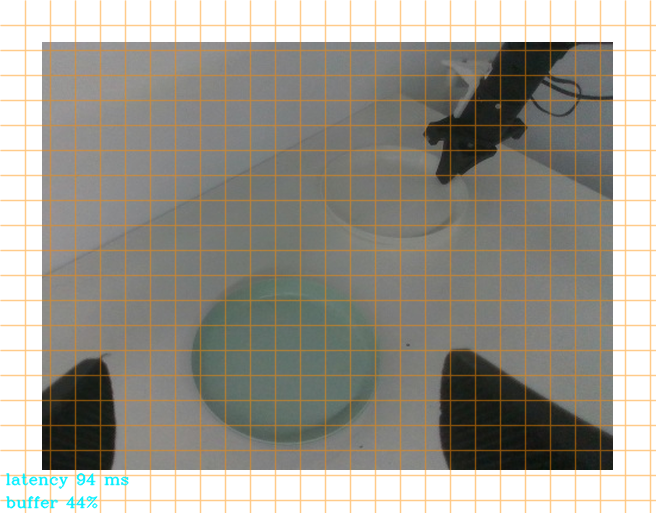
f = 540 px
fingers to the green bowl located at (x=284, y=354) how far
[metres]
around 0.441m
